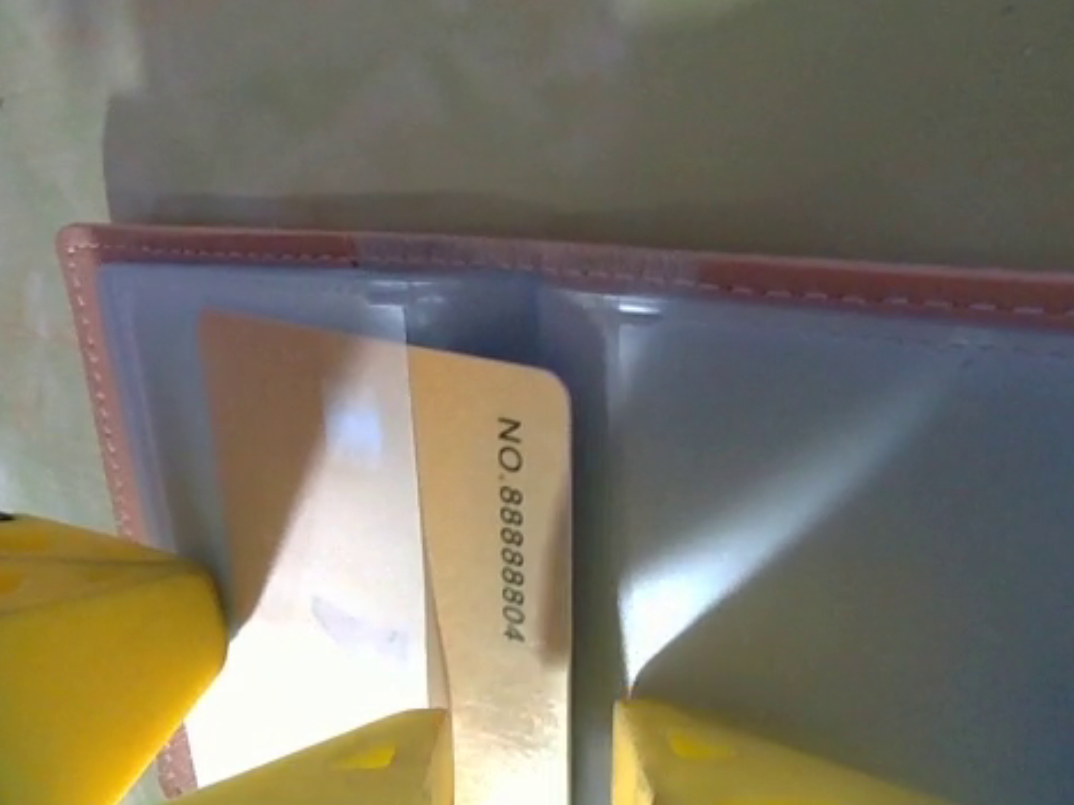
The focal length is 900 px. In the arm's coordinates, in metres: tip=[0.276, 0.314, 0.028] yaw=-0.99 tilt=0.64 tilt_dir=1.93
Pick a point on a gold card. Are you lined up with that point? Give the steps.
Gold card: at (395, 475)
Going straight down, the gripper lands at: (558, 723)
Error right in the picture ≈ -0.020 m
Error up in the picture ≈ 0.026 m
Picture right, in the arm's axes = (cos(yaw), sin(yaw)) = (cos(-0.99), sin(-0.99)) = (0.549, -0.836)
Picture up, in the arm's axes = (-sin(yaw), cos(yaw)) = (0.836, 0.549)
Move = error right × picture right + error up × picture up = -0.020 × (0.549, -0.836) + 0.026 × (0.836, 0.549) = (0.011, 0.031) m
New position = tip + move = (0.276, 0.314) + (0.011, 0.031) = (0.287, 0.345) m
Length of the move = √(0.011² + 0.031²) = 0.033 m
Lined up (within 0.02 m)? 0.033 ≥ 0.02, so no
